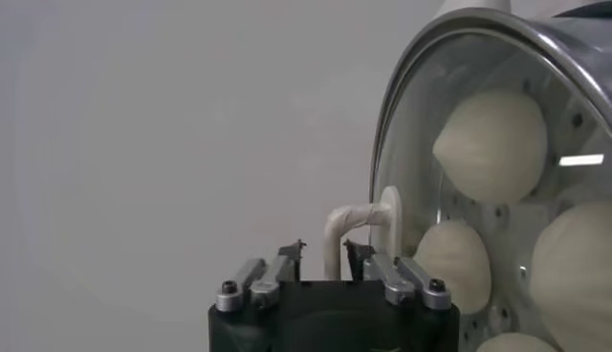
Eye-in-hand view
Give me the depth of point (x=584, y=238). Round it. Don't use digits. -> thirteen centimetres
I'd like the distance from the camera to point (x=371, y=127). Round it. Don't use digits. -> fifty-four centimetres
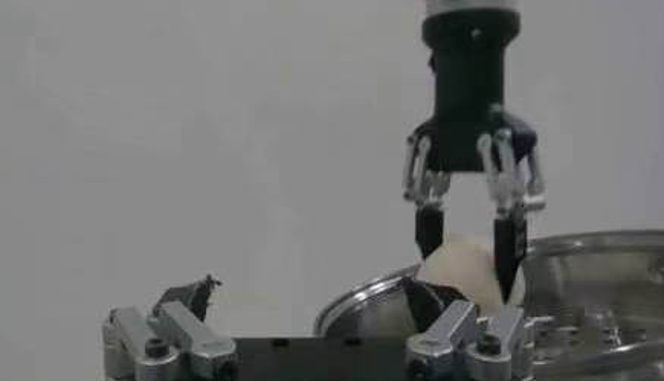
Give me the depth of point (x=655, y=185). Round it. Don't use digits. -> seventy-seven centimetres
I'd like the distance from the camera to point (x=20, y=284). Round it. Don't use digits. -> sixty-five centimetres
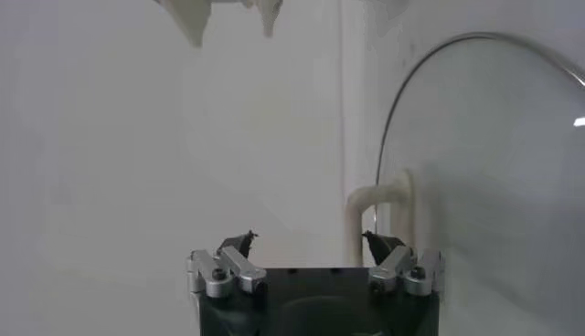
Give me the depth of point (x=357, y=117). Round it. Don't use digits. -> forty-five centimetres
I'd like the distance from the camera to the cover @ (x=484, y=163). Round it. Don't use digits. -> eighteen centimetres
